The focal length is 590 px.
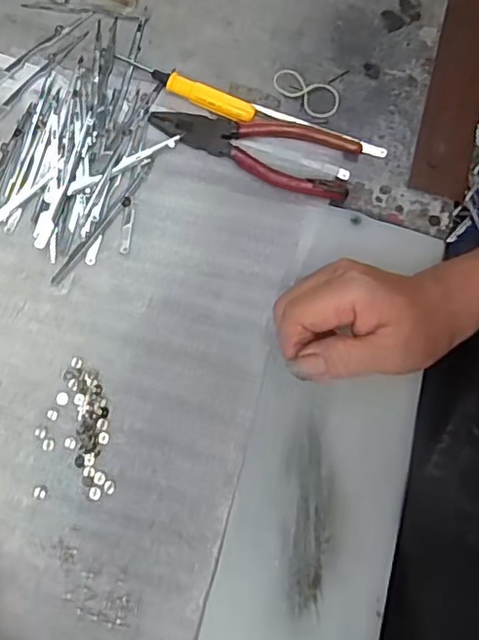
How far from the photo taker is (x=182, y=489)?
1.289ft

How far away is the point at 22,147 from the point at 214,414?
0.228m

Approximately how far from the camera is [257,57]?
42.5 centimetres

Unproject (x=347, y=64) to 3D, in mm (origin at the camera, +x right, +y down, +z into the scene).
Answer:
(83, -193, 422)

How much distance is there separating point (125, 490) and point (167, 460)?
0.031 m

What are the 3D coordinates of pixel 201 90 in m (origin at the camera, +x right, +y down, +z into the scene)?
(-0.027, -0.168, 0.404)

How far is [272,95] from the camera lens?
42.0 centimetres

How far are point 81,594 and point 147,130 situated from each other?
294 mm

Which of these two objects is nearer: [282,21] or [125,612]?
[125,612]

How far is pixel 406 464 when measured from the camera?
1.252 ft

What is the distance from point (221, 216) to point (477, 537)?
225mm

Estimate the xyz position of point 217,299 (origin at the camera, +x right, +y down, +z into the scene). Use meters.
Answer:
(-0.016, -0.017, 0.400)

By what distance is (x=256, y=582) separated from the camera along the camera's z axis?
38.4 centimetres

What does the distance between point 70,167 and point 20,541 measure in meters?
0.234

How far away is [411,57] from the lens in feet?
1.390

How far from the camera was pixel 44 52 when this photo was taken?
1.364 feet

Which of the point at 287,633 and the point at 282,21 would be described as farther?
the point at 282,21

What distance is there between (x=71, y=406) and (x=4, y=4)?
1.049ft

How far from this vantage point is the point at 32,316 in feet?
1.305

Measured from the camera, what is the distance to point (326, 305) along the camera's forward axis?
0.330 meters
